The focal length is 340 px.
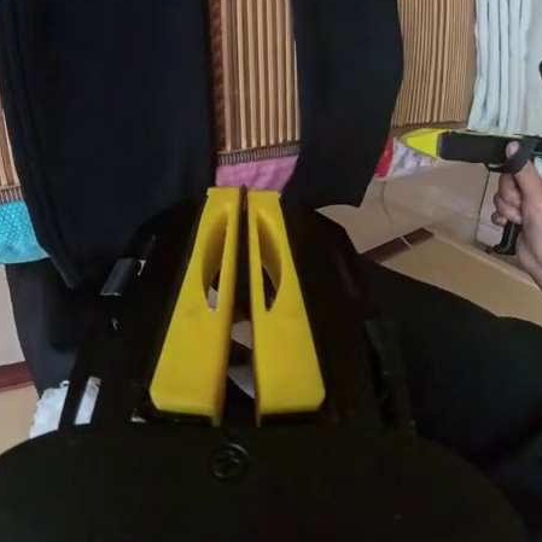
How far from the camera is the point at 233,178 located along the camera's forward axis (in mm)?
237

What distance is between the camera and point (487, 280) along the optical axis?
4.760 feet

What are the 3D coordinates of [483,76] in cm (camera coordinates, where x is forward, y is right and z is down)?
(37.9, 31.3, -25.7)

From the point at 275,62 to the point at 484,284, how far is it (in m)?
1.586

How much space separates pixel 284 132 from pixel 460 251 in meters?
1.727

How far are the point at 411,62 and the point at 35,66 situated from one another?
34.5cm

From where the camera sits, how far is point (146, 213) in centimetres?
20.9

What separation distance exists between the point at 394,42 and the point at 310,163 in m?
0.138

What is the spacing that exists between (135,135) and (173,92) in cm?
3.5

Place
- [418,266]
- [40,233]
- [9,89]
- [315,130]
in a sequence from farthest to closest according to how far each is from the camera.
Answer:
[418,266] → [315,130] → [40,233] → [9,89]

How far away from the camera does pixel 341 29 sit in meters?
0.219

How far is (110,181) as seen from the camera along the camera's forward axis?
7.28 inches

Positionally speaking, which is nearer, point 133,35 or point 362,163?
point 133,35

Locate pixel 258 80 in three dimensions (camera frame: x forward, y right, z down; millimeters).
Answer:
(208, -7, -130)

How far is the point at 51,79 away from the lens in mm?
138

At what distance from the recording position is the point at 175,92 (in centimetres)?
17.9

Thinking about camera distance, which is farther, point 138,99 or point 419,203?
point 419,203

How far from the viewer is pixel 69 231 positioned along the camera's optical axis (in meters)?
0.188

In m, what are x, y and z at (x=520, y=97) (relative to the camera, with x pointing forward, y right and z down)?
(0.367, 0.365, -0.223)

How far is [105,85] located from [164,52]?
0.040 metres

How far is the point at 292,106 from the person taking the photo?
0.233 metres

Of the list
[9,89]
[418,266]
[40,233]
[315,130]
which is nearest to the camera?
[9,89]

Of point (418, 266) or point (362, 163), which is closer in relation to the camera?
point (362, 163)
